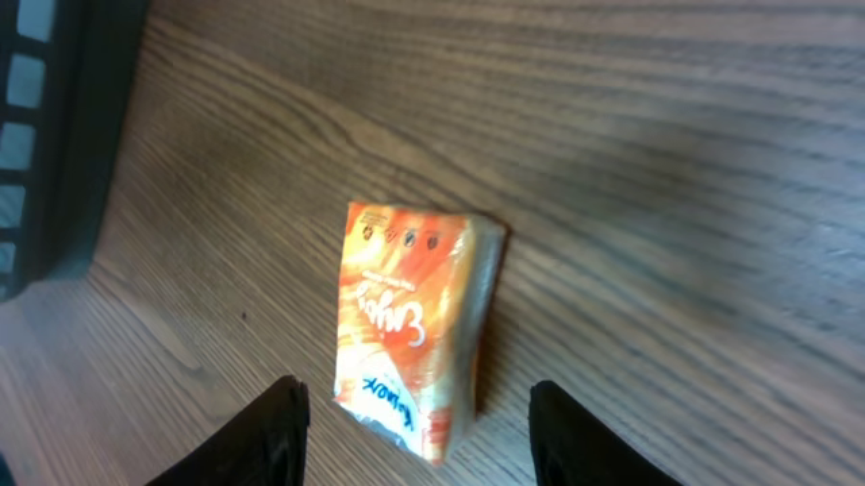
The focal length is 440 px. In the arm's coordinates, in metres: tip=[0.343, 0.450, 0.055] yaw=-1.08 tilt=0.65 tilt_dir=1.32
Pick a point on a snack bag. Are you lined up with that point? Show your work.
Snack bag: pixel (419, 255)
Going straight down, the gripper lands at: (517, 343)
Offset right in the picture ≈ -0.021 m
Offset up in the picture ≈ 0.031 m
Picture right, in the arm's axes = (cos(yaw), sin(yaw)) = (cos(-1.08), sin(-1.08)) = (0.471, -0.882)
Picture up, in the arm's axes = (-sin(yaw), cos(yaw)) = (0.882, 0.471)
Move = offset right × picture right + offset up × picture up = -0.021 × (0.471, -0.882) + 0.031 × (0.882, 0.471) = (0.017, 0.033) m
New position = tip + move = (0.343, 0.450) + (0.017, 0.033) = (0.360, 0.483) m
Distance to move = √(0.017² + 0.033²) = 0.037 m
Lined up (within 0.02 m)? 0.037 ≥ 0.02, so no
